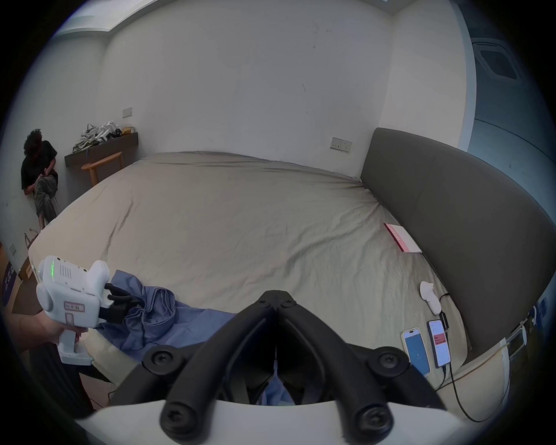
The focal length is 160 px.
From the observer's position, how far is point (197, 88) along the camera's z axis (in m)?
0.965

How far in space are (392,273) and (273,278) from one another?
0.417 m

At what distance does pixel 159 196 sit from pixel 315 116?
1.209m

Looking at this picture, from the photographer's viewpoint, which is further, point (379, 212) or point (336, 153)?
point (336, 153)

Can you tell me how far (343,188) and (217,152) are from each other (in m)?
1.085

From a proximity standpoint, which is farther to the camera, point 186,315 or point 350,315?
point 350,315

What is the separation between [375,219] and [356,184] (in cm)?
53.4

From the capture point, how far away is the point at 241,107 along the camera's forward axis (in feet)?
3.567

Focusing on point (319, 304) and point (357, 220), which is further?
point (357, 220)

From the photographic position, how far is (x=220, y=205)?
0.643m

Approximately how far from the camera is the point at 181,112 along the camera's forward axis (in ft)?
3.529

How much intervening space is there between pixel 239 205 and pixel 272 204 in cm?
14.3

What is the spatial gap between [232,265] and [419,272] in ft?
2.263

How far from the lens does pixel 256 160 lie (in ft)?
4.115

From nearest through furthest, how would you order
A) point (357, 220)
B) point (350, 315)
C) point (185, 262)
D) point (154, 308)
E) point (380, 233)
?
1. point (154, 308)
2. point (350, 315)
3. point (185, 262)
4. point (380, 233)
5. point (357, 220)

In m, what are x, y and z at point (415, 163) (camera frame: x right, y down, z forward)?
(0.747, -0.321, 0.645)

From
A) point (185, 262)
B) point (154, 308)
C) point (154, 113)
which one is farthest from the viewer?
point (154, 113)

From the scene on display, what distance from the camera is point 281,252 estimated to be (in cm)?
48.7

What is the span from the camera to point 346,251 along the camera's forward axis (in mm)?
531

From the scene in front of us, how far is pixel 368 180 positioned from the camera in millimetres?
1175

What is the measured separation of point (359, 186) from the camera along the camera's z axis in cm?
117.3

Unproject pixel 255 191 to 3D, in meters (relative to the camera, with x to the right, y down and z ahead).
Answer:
(-0.110, -0.155, 0.793)

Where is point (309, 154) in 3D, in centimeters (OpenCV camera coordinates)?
(26.8, -57.4, 129.1)
